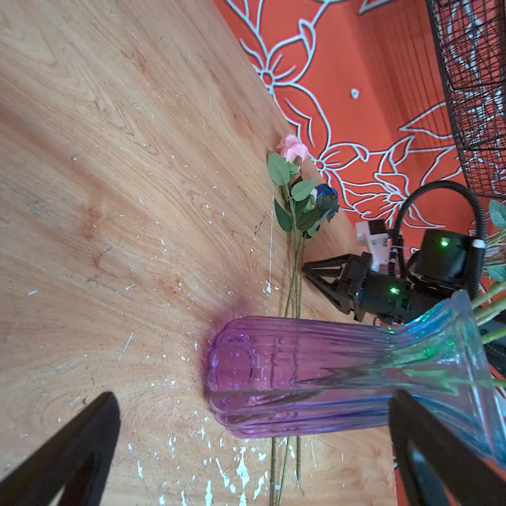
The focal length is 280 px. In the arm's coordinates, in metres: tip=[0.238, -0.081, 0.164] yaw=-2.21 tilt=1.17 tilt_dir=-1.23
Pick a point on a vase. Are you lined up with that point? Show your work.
Vase: at (297, 376)
Going straight down, the gripper lands at: (55, 394)
Gap right in the picture ≈ 0.135 m
Gap up in the picture ≈ 0.008 m
Picture right, in the arm's axes = (cos(yaw), sin(yaw)) = (cos(-2.21), sin(-2.21)) = (-0.597, -0.803)
Picture up, in the arm's axes = (-sin(yaw), cos(yaw)) = (0.803, -0.597)
Move = gap right * picture right + gap up * picture up = 0.135 * (-0.597, -0.803) + 0.008 * (0.803, -0.597) = (-0.074, -0.113) m
New position = tip + move = (0.238, -0.081) + (-0.074, -0.113) = (0.164, -0.194) m
Distance to move = sqrt((-0.074)^2 + (-0.113)^2) = 0.135 m
Lined up (within 0.02 m)? 0.135 >= 0.02, so no
